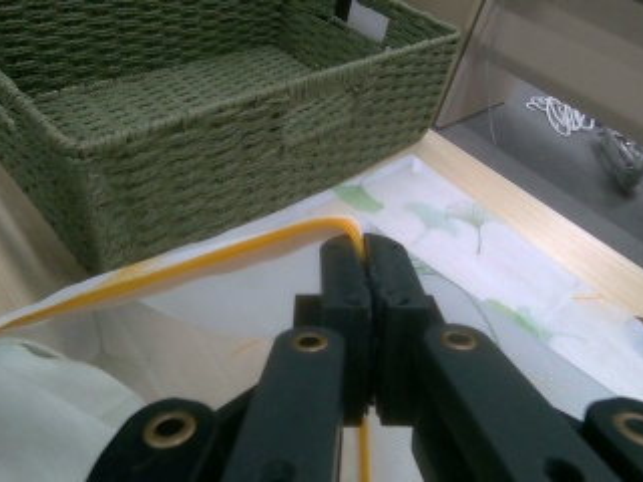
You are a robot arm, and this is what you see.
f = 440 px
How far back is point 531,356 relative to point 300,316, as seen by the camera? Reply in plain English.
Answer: Something like 23.0 cm.
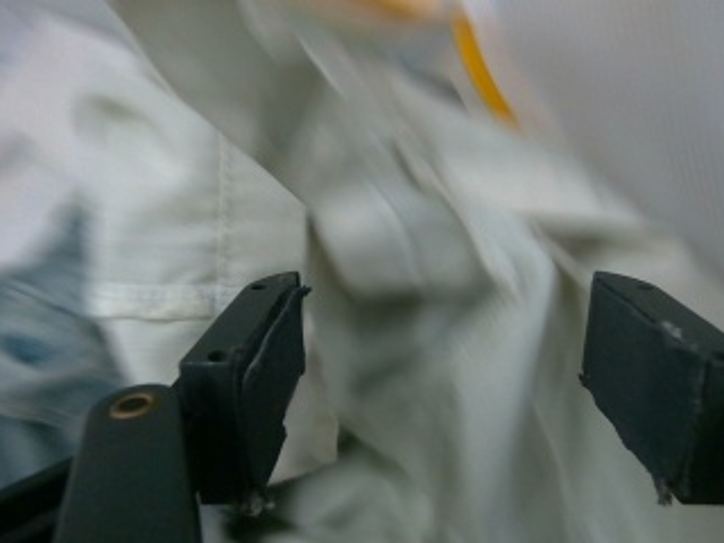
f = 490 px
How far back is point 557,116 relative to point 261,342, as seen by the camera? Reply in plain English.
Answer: Something like 15.8 cm.
